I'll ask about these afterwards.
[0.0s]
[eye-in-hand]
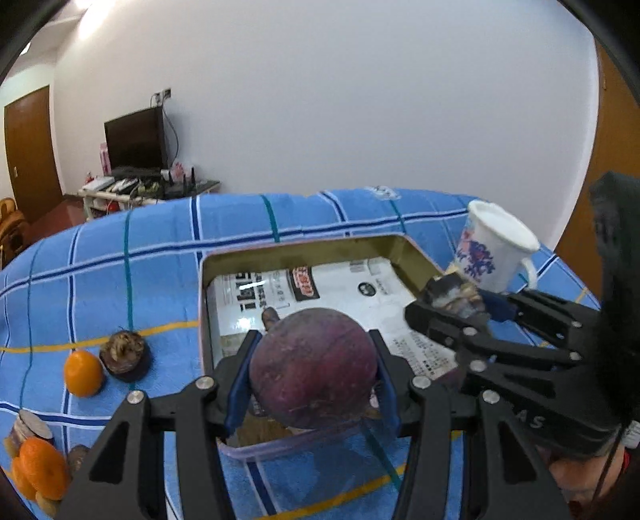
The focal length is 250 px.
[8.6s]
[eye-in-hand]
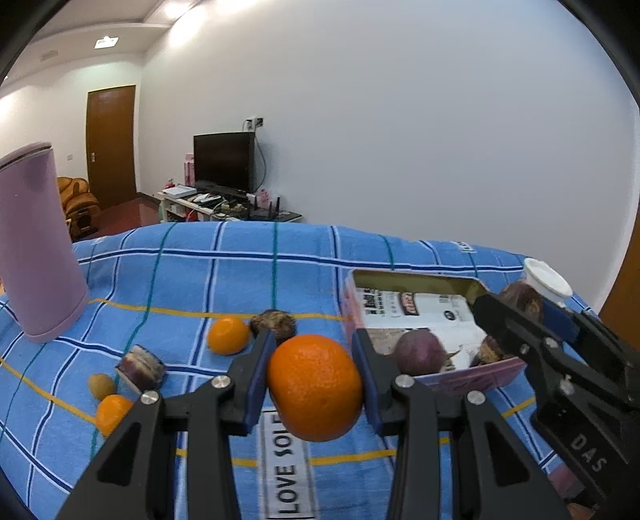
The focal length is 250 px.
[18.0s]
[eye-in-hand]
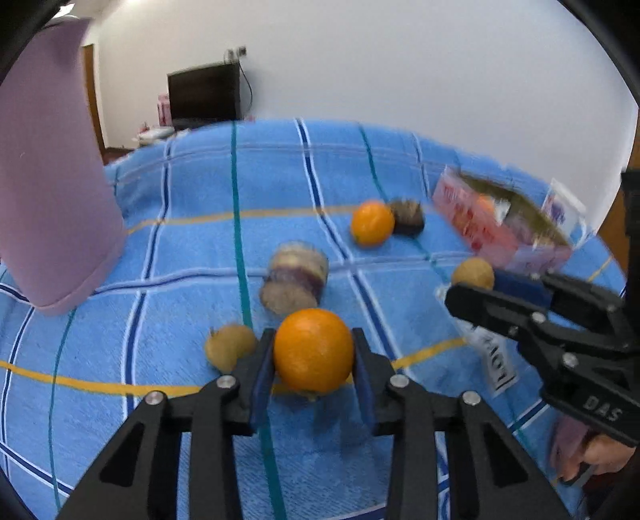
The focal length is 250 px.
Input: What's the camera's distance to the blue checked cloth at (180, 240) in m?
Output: 0.183 metres
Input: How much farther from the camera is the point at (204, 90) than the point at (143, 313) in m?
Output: 1.087 metres
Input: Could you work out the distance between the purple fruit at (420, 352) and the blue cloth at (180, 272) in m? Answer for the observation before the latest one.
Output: 0.279 metres
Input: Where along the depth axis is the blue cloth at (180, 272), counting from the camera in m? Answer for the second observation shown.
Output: 0.274 metres
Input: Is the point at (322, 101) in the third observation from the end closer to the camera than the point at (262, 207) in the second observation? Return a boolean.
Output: True
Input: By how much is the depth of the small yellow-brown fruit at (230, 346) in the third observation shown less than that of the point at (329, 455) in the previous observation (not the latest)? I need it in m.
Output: 0.026 metres
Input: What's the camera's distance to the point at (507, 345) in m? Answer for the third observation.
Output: 0.140 metres
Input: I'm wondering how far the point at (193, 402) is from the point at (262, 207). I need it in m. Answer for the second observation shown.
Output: 1.563 metres
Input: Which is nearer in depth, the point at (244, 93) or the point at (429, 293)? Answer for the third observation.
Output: The point at (429, 293)
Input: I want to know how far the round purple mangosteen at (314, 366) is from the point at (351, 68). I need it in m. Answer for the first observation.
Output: 1.215 metres
